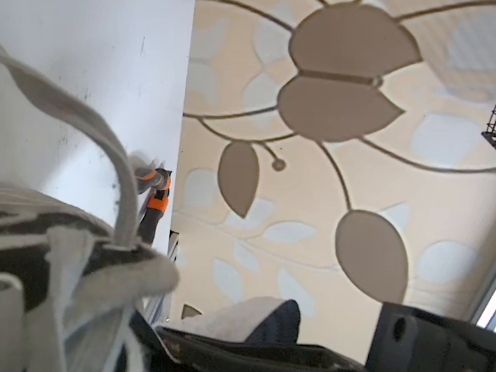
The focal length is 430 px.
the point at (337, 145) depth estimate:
23.8 inches
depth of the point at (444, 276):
26.0 inches
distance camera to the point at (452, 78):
22.1 inches
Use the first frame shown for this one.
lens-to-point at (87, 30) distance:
8.8 inches
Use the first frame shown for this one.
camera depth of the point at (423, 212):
24.7 inches
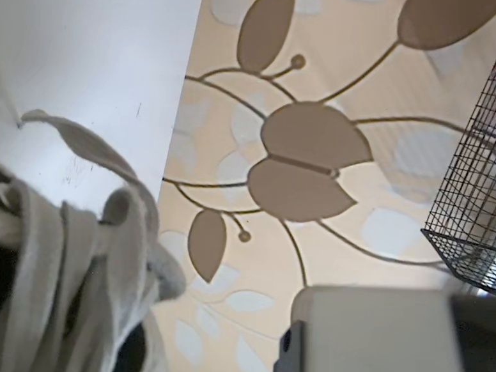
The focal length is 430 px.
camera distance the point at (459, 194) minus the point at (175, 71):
5.6 inches
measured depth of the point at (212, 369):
28.2 inches
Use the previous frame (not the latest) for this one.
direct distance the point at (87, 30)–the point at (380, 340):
7.6 inches
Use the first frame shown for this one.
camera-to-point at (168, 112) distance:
17.5 inches
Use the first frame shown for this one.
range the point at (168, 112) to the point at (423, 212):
13.9 inches
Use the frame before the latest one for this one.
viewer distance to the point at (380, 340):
7.4 inches
